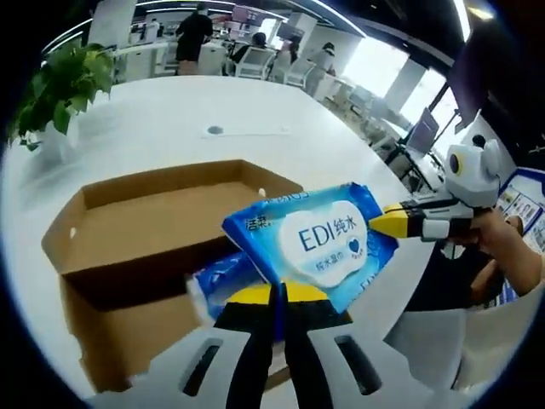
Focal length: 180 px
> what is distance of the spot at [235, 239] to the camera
120 mm.
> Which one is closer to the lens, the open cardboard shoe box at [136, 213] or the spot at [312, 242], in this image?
The spot at [312, 242].
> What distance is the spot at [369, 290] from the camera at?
287 mm.
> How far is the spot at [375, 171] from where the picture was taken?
610 mm.
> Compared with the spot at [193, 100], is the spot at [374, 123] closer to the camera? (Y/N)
N.
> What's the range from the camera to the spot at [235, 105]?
553 mm.
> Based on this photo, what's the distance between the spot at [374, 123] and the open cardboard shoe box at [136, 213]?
2725 mm.
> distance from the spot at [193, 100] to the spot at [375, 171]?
713 mm.
